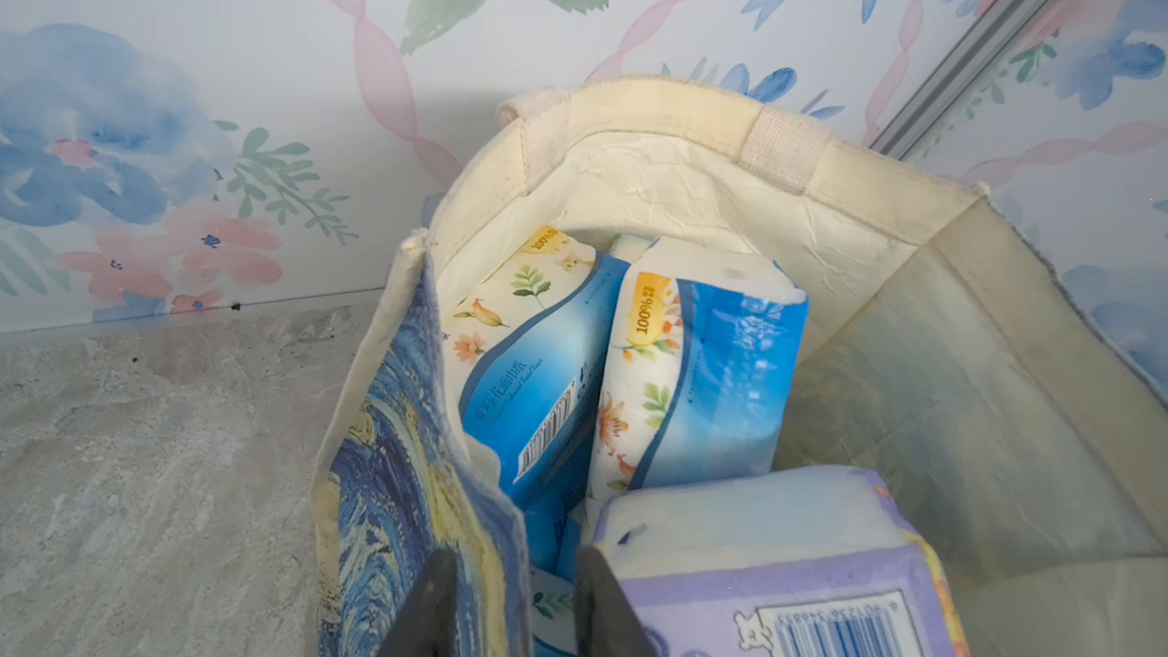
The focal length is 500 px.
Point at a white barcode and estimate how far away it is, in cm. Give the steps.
Position in the image: (530, 456)
Edge pixels: (515, 478), (576, 390)
Apparent size = √((576 - 515)² + (478 - 390)²) = 107 px
Actual size ≈ 4.1 cm
Distance = focal length · actual size / apparent size = 500 · 4.1 / 107 = 19.2 cm
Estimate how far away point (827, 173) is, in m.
0.253
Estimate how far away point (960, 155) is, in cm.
57.6
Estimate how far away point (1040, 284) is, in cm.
20.6
